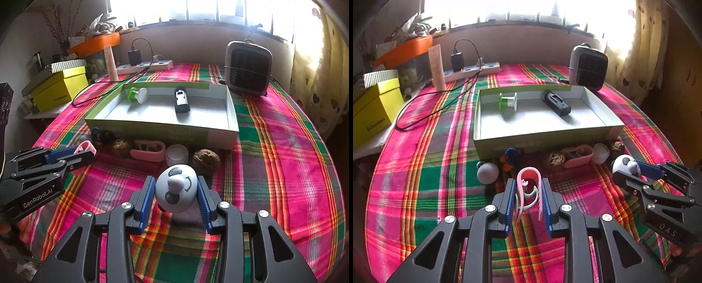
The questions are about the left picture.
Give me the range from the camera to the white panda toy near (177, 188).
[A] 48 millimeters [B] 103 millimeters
[B] 103 millimeters
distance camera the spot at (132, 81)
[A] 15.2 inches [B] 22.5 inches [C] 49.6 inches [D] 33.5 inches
[A] 15.2 inches
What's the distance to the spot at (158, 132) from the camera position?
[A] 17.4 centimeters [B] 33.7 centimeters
[A] 17.4 centimeters
